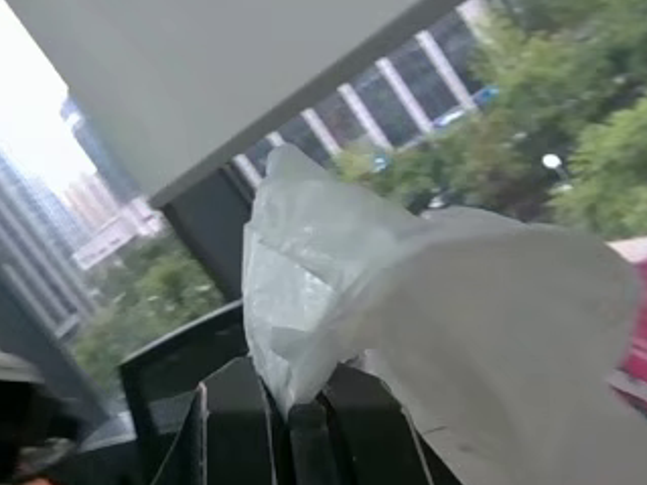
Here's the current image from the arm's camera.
Comparing pixel column 270, row 447 with pixel column 465, row 366, the nearer to the camera is pixel column 270, row 447.
The z-distance from the camera to pixel column 493, row 439 is 11.5 cm.
Seen from the camera, pixel column 504, row 404 lies at a depth of 11.2 cm.
